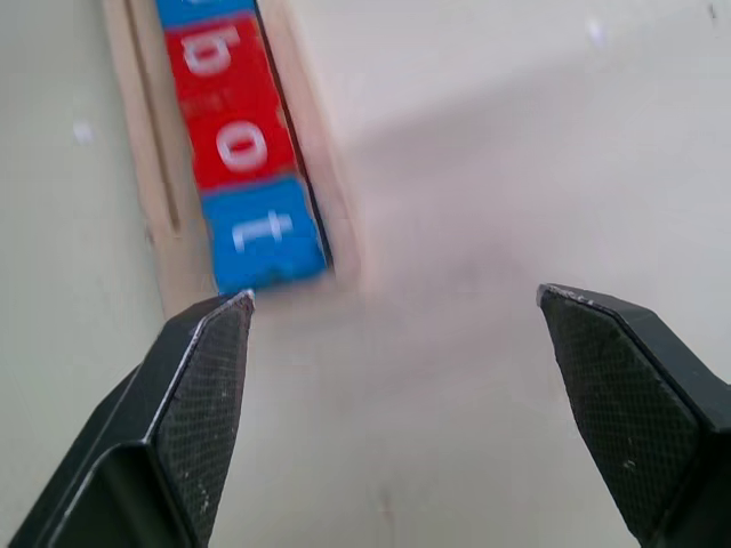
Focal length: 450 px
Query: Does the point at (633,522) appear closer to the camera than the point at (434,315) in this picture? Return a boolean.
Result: True
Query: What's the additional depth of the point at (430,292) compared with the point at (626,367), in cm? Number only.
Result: 7.3
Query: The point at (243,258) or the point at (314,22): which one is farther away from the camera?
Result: point at (314,22)
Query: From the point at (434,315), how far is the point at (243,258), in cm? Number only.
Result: 6.0
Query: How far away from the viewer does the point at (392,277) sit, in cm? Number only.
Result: 14.4
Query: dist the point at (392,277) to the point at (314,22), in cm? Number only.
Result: 10.2
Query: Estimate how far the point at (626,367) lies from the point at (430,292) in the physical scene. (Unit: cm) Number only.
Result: 7.6
